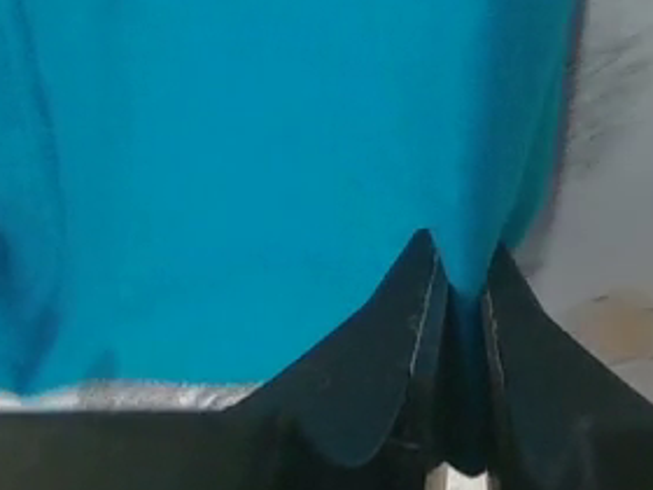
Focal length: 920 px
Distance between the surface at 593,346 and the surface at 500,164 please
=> About 4.1 cm.
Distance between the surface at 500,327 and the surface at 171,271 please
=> About 14.2 cm.
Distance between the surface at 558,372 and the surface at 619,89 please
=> About 9.4 cm.
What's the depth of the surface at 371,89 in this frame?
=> About 19.7 cm.
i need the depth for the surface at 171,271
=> About 23.1 cm.
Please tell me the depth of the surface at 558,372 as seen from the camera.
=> About 8.7 cm.
